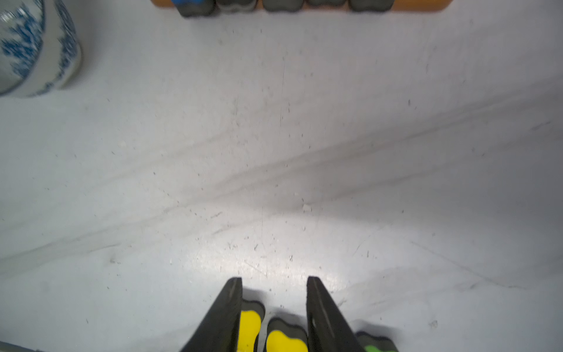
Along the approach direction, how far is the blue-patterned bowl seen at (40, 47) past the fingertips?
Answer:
That'd be 126 mm.
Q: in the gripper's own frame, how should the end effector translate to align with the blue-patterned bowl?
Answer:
I'd say 196 mm left and 105 mm up.
